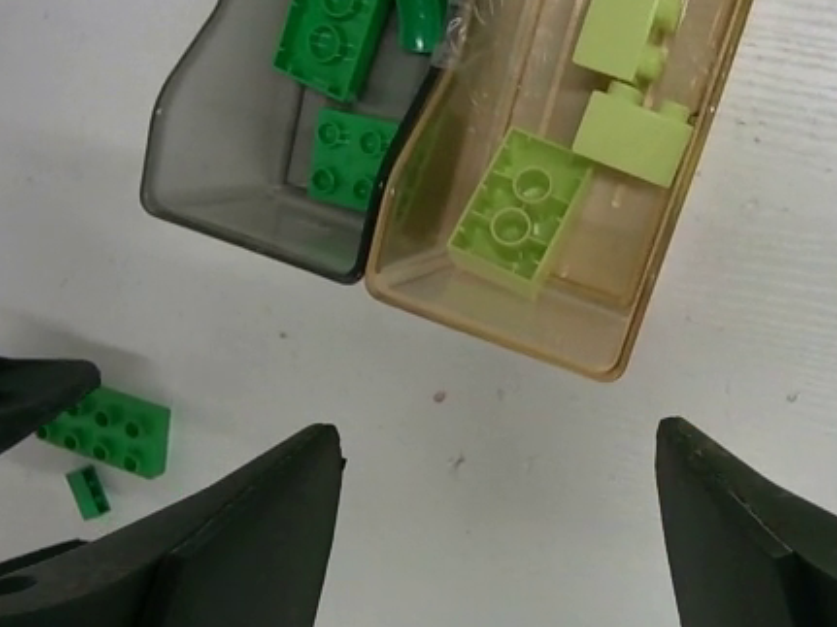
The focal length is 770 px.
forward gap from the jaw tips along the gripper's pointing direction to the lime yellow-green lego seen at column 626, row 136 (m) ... 0.109
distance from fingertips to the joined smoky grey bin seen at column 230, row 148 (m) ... 0.176
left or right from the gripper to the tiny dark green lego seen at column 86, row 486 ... left
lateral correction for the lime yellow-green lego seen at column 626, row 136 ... right
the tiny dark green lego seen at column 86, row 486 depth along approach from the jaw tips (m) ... 0.092
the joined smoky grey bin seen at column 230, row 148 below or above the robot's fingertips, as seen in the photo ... above
